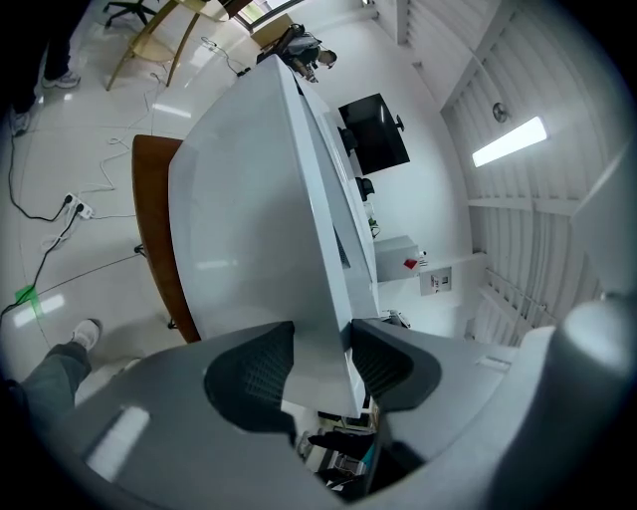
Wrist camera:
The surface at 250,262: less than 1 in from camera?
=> no
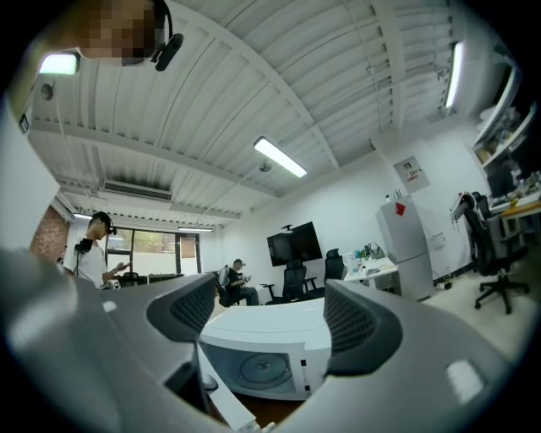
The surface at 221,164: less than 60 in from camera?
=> no
